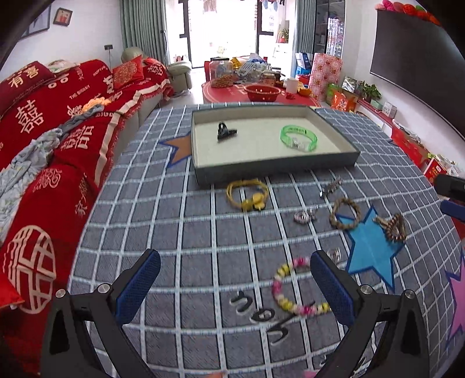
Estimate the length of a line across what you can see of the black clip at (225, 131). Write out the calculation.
Real size: about 3.7 cm
Edge pixels: (217, 131), (237, 131)
Size in the image = 237 - 217 = 20 px
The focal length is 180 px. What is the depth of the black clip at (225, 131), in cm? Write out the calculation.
Distance = focal length * real size / size in the image = 180 * 3.7 / 20 = 33.3 cm
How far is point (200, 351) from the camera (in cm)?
11.6
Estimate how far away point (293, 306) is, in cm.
13.9
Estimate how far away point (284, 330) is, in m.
0.129
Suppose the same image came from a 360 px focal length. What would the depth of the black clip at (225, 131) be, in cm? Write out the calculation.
Distance = focal length * real size / size in the image = 360 * 3.7 / 20 = 66.6 cm
